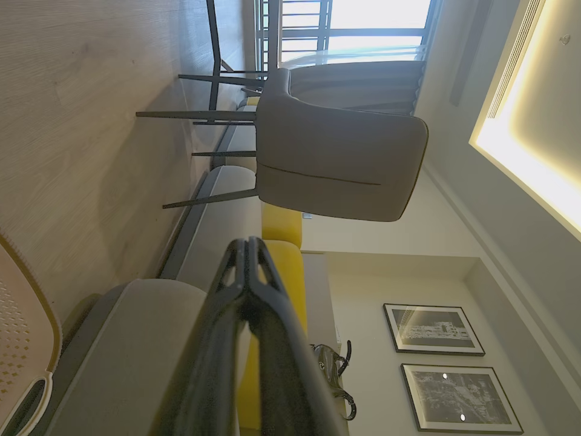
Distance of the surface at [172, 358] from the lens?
0.57 metres.
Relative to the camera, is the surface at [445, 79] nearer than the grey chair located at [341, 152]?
No.
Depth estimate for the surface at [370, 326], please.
2.43 metres.
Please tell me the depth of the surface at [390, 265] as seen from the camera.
2.78 metres.
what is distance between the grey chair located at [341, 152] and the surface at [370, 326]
1.87 metres.
